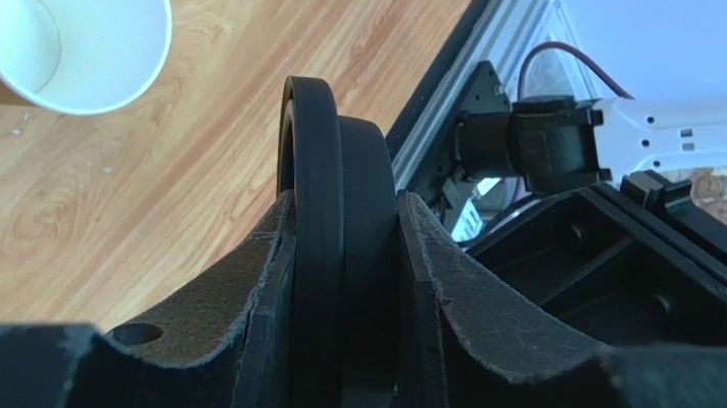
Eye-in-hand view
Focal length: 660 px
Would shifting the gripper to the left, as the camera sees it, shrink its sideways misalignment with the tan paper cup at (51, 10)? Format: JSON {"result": "yes"}
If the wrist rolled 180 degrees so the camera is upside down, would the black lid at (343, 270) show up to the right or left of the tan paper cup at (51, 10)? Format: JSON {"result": "left"}
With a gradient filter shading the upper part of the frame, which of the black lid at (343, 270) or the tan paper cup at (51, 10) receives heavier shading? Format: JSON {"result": "the tan paper cup"}
